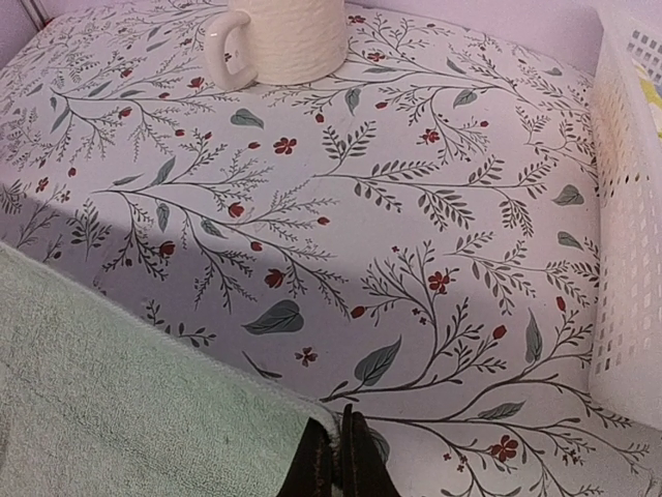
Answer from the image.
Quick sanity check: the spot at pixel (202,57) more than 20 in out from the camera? nope
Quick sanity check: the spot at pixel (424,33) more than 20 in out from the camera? nope
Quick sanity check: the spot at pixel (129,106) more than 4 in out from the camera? yep
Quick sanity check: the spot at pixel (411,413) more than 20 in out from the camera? nope
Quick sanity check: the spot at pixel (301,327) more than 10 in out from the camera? nope
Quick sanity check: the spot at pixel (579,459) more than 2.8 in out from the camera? yep
